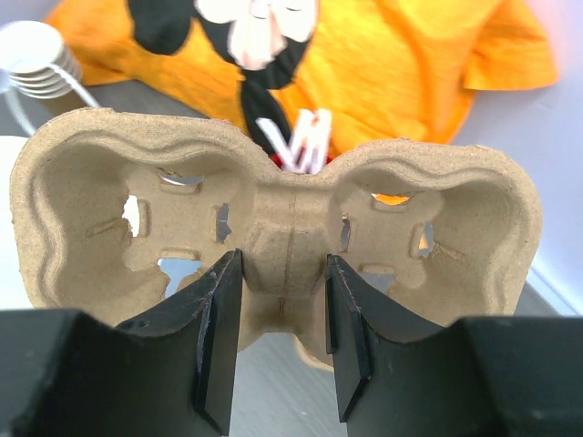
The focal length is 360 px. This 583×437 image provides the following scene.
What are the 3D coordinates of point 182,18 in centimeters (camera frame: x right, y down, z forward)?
(-16.1, -29.1, 51.6)

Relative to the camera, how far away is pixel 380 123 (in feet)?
1.538

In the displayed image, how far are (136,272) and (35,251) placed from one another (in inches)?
1.95

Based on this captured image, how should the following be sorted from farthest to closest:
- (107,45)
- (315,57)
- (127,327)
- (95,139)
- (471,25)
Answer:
(107,45), (315,57), (471,25), (95,139), (127,327)

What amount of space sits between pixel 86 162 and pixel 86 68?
61.4 centimetres

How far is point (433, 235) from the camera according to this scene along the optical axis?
0.186 metres

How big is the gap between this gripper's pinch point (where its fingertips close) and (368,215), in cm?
5.4

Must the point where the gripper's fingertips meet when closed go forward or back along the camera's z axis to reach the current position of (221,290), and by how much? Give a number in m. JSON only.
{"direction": "back", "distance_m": 0.050}

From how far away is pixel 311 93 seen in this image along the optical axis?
46.2cm

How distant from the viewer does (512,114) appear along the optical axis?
1.548ft

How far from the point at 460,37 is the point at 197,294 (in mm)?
410

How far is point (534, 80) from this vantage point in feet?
1.294

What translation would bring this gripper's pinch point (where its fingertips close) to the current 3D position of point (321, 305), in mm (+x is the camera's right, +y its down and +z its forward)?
(15, 19, 3)

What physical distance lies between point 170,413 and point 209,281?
0.149 feet

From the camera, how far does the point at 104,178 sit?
0.521ft

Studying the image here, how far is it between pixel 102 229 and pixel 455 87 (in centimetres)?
43.2

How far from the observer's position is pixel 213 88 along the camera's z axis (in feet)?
1.819

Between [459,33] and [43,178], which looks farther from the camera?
[459,33]

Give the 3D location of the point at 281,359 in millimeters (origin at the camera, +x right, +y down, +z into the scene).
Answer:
(-17, 206, 518)

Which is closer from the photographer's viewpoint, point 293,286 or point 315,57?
point 293,286

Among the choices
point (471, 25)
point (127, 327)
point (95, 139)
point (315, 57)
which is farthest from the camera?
point (315, 57)

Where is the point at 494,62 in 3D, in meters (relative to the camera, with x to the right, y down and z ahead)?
(0.234, -0.181, 0.409)

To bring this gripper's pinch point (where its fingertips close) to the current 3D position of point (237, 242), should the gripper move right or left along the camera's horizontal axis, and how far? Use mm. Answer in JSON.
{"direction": "left", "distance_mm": 21}

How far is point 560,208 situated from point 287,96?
417 millimetres

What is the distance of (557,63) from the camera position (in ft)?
1.293

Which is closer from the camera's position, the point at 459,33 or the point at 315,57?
the point at 459,33

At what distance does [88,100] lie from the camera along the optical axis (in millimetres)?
582
